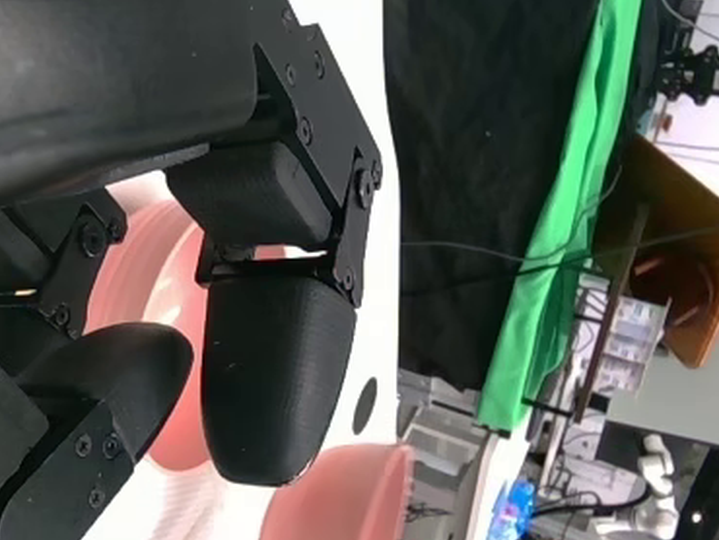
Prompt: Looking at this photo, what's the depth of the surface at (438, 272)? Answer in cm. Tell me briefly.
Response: The depth is 106.6 centimeters.

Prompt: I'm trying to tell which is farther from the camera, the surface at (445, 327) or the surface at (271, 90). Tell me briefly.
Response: The surface at (445, 327) is the farther one.

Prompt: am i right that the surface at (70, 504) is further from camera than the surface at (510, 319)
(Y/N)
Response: N.

